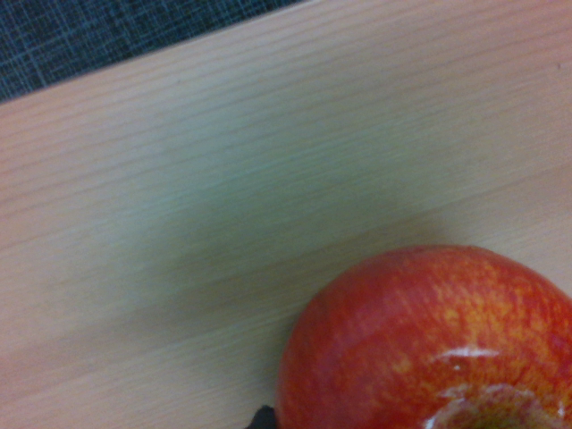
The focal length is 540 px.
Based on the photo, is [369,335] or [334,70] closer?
[369,335]

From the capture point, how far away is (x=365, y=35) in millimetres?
132

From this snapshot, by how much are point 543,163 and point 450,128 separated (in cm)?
2.7

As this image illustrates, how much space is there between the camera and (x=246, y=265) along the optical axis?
0.141 m

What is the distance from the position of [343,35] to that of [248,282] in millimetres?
67

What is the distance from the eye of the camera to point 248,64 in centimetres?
13.1

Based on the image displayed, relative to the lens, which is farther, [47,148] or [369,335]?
[47,148]

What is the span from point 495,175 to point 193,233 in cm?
8.0

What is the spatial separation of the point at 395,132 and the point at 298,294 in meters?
0.049

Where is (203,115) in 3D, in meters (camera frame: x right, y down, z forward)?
(-0.020, -0.023, 0.132)

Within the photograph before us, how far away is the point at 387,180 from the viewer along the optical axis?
14.0 cm

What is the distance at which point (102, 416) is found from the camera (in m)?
0.146

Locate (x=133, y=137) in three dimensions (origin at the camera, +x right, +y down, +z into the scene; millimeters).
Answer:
(-37, -18, 133)

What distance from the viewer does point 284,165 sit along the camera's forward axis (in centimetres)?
13.4

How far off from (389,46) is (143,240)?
0.078 meters

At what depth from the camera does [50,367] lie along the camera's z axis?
0.142 meters

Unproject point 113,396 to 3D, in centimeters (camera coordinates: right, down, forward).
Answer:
(-4.6, 5.0, 14.5)

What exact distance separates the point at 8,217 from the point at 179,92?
5.2 cm

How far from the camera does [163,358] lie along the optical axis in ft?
0.462

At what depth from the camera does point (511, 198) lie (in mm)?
143

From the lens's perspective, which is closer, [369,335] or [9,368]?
[369,335]
